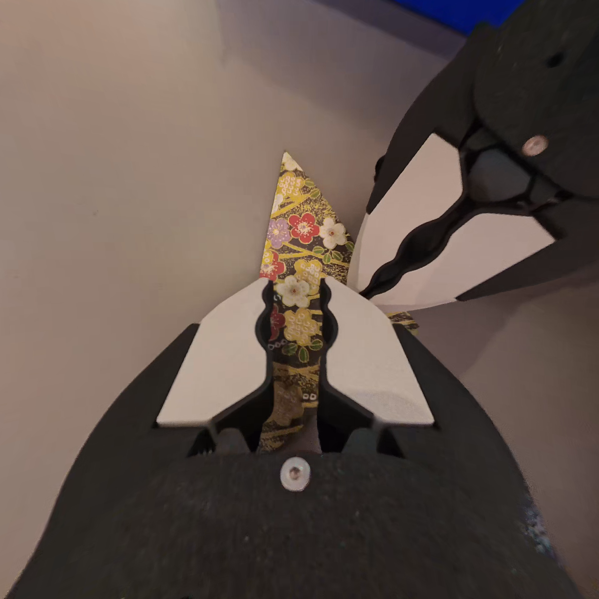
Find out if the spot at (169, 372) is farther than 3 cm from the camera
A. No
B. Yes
B. Yes
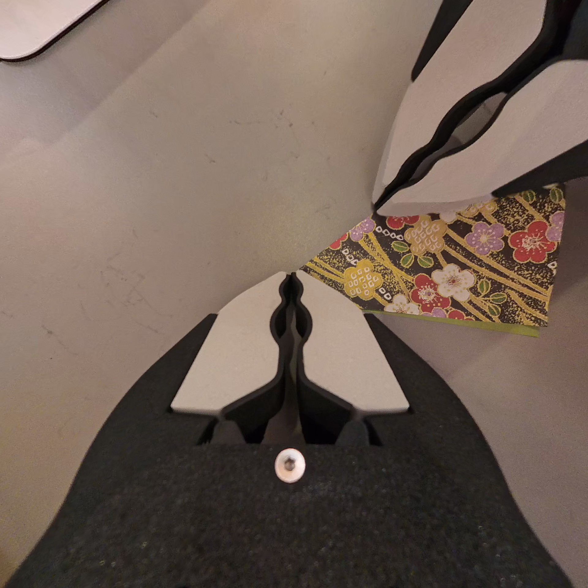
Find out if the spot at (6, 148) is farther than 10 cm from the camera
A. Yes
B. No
A. Yes
